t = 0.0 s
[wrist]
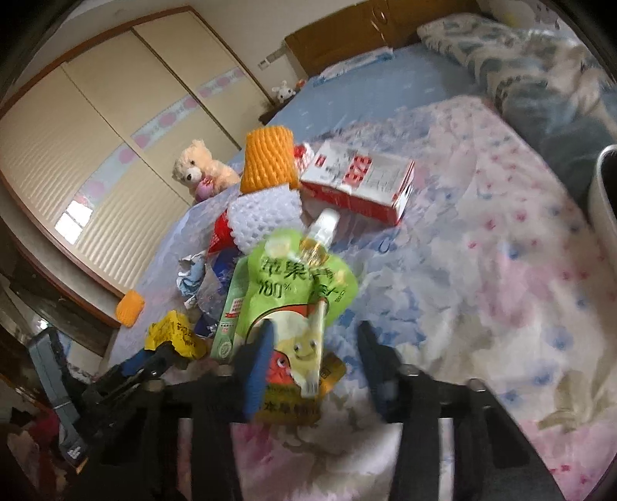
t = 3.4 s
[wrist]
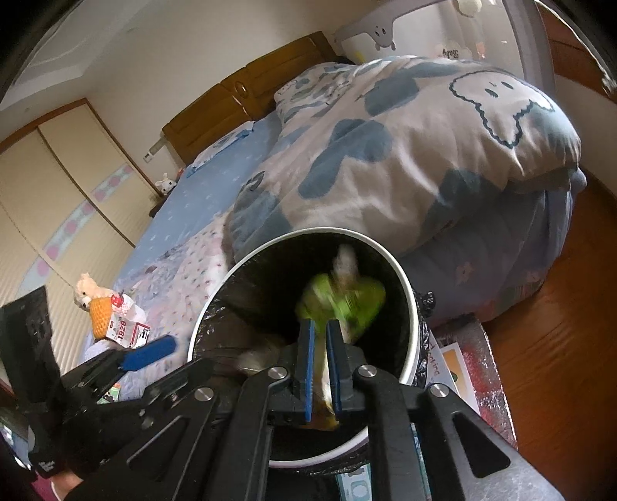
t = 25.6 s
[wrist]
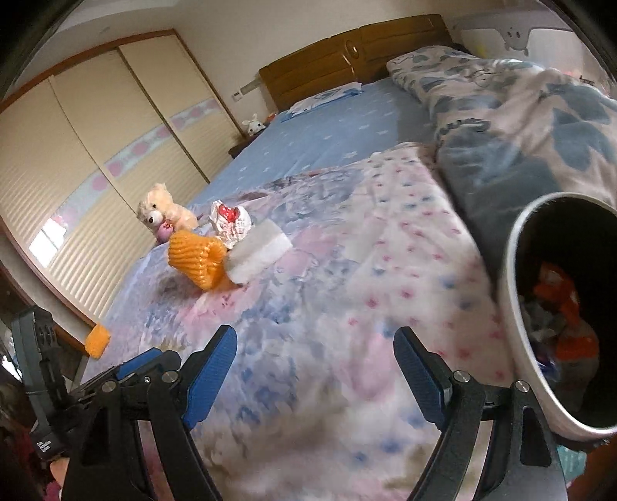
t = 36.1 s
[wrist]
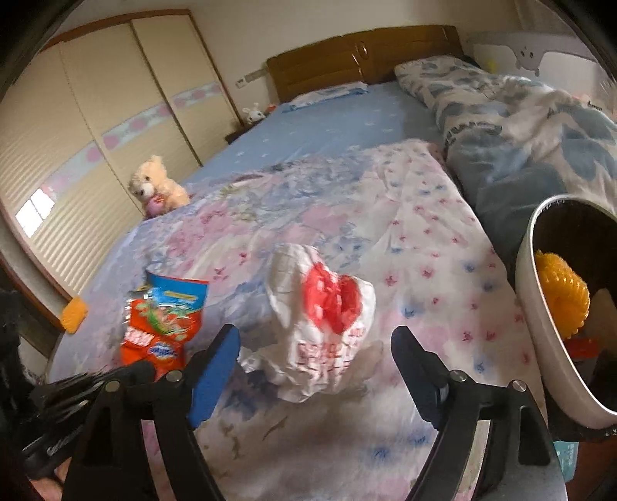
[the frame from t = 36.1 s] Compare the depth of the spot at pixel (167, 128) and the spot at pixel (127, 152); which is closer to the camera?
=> the spot at pixel (127, 152)
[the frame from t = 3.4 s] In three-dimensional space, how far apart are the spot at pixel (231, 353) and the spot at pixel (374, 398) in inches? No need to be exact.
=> approximately 8 inches
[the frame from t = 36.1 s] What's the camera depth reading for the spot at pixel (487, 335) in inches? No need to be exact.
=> approximately 4 inches
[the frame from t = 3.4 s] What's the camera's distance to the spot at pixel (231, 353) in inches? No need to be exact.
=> approximately 9 inches
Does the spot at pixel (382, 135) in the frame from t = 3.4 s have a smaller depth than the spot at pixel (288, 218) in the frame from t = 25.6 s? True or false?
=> true
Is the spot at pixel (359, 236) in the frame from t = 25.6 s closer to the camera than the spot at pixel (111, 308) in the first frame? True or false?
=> true
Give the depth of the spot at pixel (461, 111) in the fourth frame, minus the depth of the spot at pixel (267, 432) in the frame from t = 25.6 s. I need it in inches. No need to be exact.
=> 8 inches
